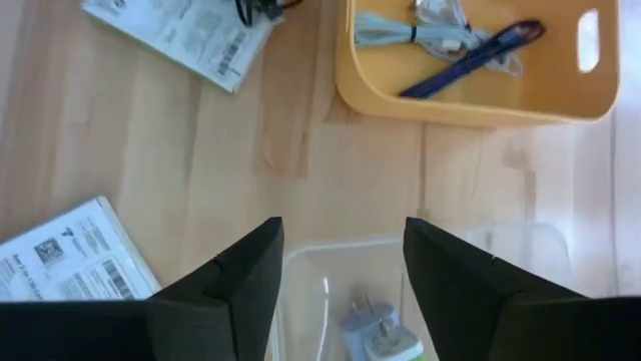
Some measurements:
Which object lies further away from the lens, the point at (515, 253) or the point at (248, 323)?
The point at (515, 253)
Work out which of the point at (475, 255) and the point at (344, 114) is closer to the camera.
The point at (475, 255)
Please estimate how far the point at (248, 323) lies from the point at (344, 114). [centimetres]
About 22.8 centimetres
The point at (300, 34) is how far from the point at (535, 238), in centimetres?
About 28.2 centimetres
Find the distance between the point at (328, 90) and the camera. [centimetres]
About 27.8 centimetres
